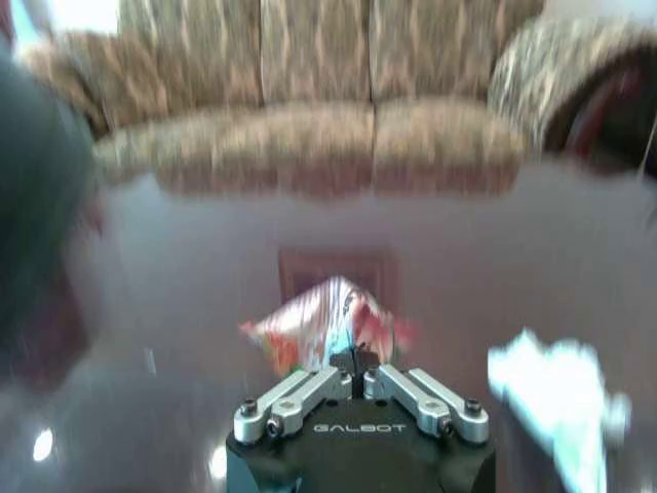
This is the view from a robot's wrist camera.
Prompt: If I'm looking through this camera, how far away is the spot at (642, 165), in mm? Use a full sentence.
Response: From where the picture was taken, the spot at (642, 165) is about 1017 millimeters away.

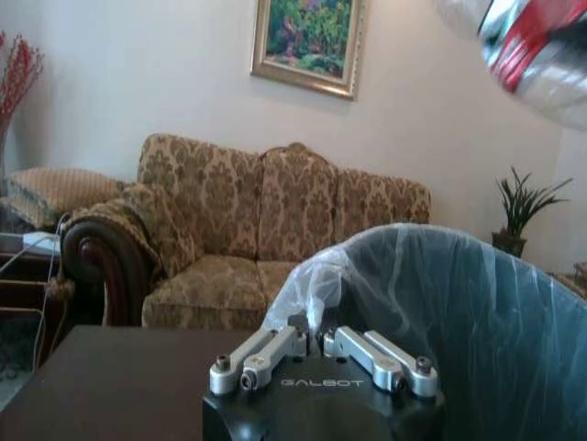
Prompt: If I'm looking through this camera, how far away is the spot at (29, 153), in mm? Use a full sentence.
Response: From where the picture was taken, the spot at (29, 153) is about 1889 millimeters away.

